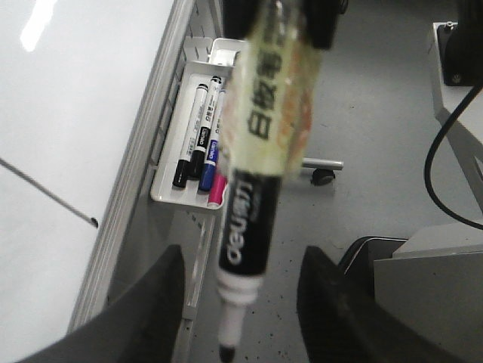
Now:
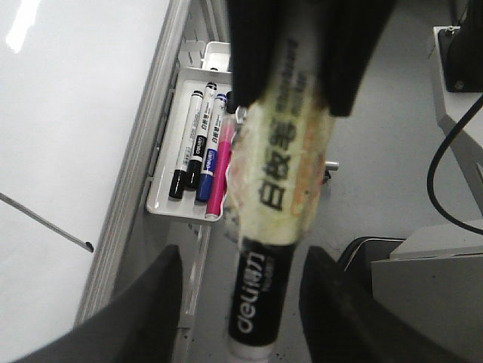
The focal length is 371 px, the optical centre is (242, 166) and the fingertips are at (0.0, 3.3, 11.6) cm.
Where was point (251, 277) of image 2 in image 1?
[240, 207]
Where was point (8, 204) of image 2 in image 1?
[20, 177]
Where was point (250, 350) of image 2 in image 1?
[239, 280]
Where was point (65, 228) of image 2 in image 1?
[72, 203]
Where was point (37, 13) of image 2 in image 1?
[52, 13]
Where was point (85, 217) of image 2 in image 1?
[91, 193]
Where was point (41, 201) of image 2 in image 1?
[50, 176]
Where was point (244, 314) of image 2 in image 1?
[233, 244]
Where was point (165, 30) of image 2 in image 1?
[171, 21]
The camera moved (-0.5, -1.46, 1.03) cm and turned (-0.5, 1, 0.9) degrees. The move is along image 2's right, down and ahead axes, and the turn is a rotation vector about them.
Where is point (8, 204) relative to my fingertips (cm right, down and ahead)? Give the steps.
Same point in image 1: (20, 177)
Lens distortion: small
Corrected for the turn = (20, 177) rotated by (0.5, -1, -0.9) degrees = (11, 177)
Shift in y = 177 - 204 = -27 px
Pixels from centre = 177 - 166 = 11 px
Depth = (focal length × move down - pixels from centre × move ahead) / shift = (371 × (-1.46) - 11 × 1.03) / (-27) = (-541.66 - 11.33) / (-27) = -552.99 / (-27) = 20.5 cm
Right of the camera ≈ -12.7 cm
Down from the camera ≈ 2.1 cm
From the fingertips = (right, down, depth) - fingertips = (-12.7, 2.1, 20.5) - (0.0, 3.3, 11.6) = (-12.7, -1.2, 8.9) cm
Between the fingers? no
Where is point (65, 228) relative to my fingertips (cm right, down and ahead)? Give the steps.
Same point in image 1: (72, 203)
Lens distortion: small
Corrected for the turn = (72, 203) rotated by (0.5, -1, -0.9) degrees = (65, 203)
Shift in y = 203 - 228 = -25 px
Pixels from centre = 203 - 166 = 37 px
Depth = (focal length × move down - pixels from centre × move ahead) / shift = (371 × (-1.46) - 37 × 1.03) / (-25) = (-541.66 - 38.11) / (-25) = -579.77 / (-25) = 23.2 cm
Right of the camera ≈ -10.9 cm
Down from the camera ≈ 3.8 cm
From the fingertips = (right, down, depth) - fingertips = (-10.9, 3.8, 23.2) - (0.0, 3.3, 11.6) = (-10.9, 0.5, 11.6) cm
Between the fingers? no
